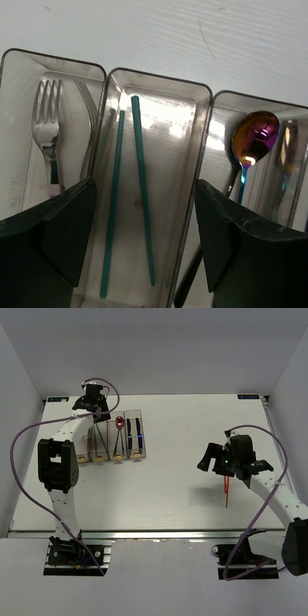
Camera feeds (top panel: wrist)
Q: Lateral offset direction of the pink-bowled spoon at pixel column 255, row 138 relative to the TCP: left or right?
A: Right.
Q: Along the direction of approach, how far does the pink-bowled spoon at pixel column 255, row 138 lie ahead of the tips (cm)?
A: 6.7 cm ahead.
